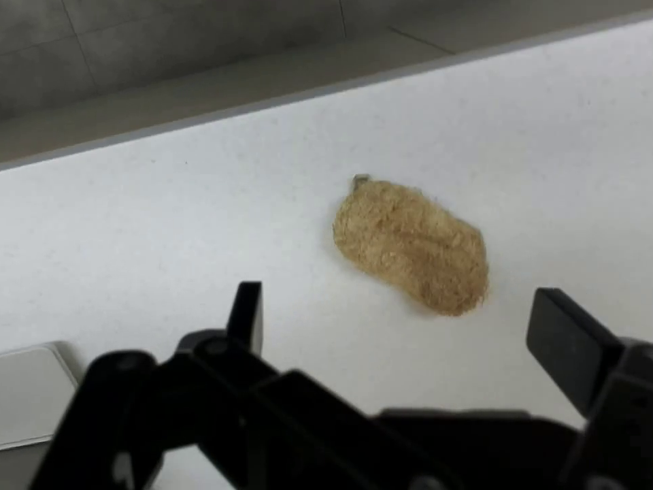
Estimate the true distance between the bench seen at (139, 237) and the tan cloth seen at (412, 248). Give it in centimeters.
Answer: ~21.0 cm
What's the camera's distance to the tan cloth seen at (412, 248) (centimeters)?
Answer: ~37.1 cm
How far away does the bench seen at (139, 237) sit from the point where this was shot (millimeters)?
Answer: ~390 mm
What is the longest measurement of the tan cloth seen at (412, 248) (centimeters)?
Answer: ~13.0 cm
